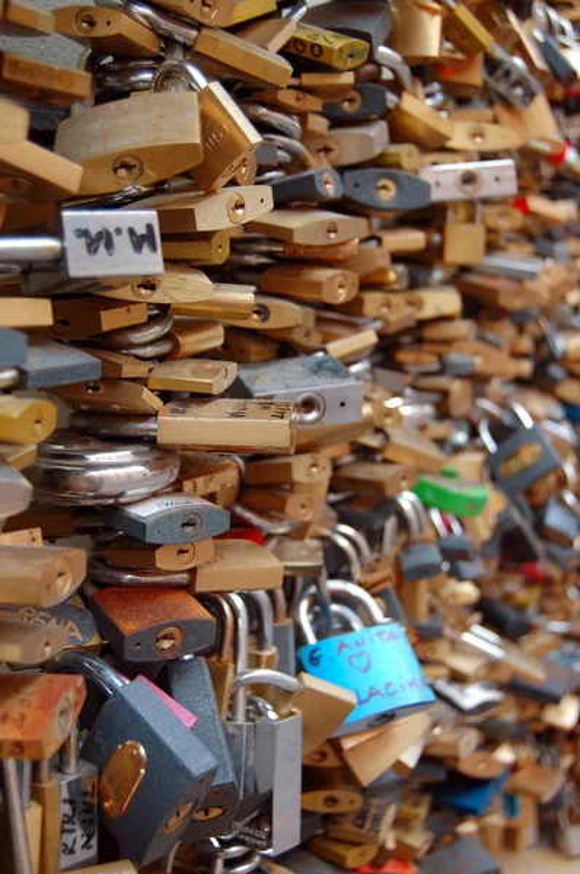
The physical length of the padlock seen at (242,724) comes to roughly 0.089 metres.
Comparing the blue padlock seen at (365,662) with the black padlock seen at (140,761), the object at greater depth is the blue padlock.
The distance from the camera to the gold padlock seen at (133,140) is 0.546 metres.
